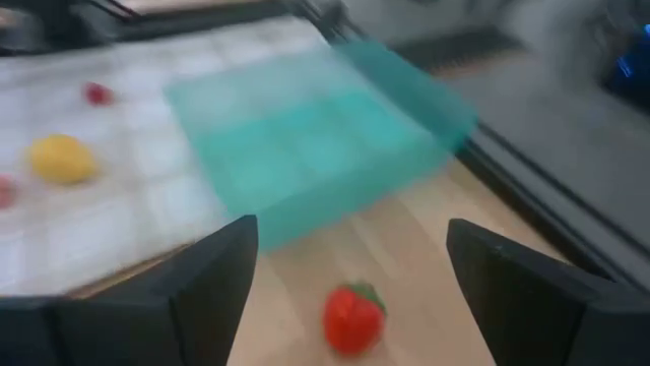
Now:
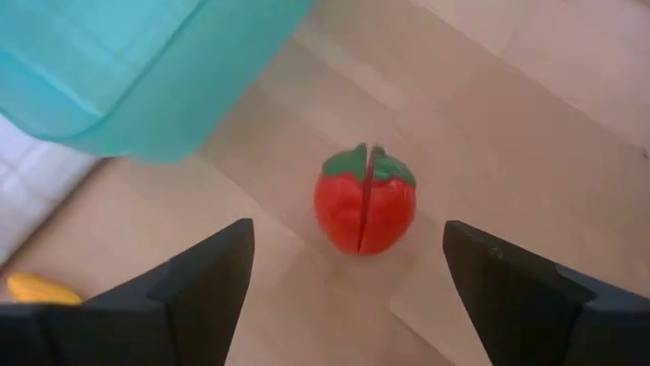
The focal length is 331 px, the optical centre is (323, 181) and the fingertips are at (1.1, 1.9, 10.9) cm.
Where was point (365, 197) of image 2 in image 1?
[355, 309]
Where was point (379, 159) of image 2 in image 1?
[369, 291]
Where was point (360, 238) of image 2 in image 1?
[344, 334]
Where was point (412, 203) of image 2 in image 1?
[381, 327]
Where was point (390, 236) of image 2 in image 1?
[362, 340]
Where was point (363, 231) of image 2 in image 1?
[347, 330]
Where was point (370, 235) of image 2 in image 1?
[350, 336]
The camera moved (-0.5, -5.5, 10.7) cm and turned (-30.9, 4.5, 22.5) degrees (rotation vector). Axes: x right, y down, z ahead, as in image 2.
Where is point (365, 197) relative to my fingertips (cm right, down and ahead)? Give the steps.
Match in image 1: (355, 309)
Lens distortion: small
Without the rotation = (355, 309) rotated by (30.9, -4.5, -22.5) degrees = (338, 112)
Parallax in y = 112 - 197 = -85 px
Pixels from centre = 112 - 181 = -69 px
Depth = (focal length * move down - pixels from centre * move ahead) / parallax = (331 * (-5.5) - (-69) * 10.7) / (-85) = (-1820.5 - (-738.3)) / (-85) = -1082.2 / (-85) = 12.7 cm
Right of the camera = (x - centre x) * depth / focal length = (365 - 323) * 12.7 / 331 = 1.6 cm
Down from the camera = (y - centre y) * depth / focal length = (197 - 181) * 12.7 / 331 = 0.6 cm
Offset = (right, down, depth) - fingertips = (1.6, 0.6, 12.7) - (1.1, 1.9, 10.9) = (0.5, -1.3, 1.8) cm
Would the fingertips close on that exact spot? no
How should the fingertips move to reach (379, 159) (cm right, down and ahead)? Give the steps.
Match in image 1: (369, 291)
Lens distortion: small
Without the rotation = (369, 291) rotated by (30.9, -4.5, -22.5) degrees = (345, 91)
Parallax in y = 91 - 159 = -68 px
Pixels from centre = 91 - 181 = -90 px
Depth = (focal length * move down - pixels from centre * move ahead) / parallax = (331 * (-5.5) - (-90) * 10.7) / (-68) = (-1820.5 - (-963)) / (-68) = -857.5 / (-68) = 12.6 cm
Right of the camera = (x - centre x) * depth / focal length = (379 - 323) * 12.6 / 331 = 2.1 cm
Down from the camera = (y - centre y) * depth / focal length = (159 - 181) * 12.6 / 331 = -0.8 cm
Offset = (right, down, depth) - fingertips = (2.1, -0.8, 12.6) - (1.1, 1.9, 10.9) = (1.0, -2.7, 1.7) cm
Would the fingertips close on that exact spot? no
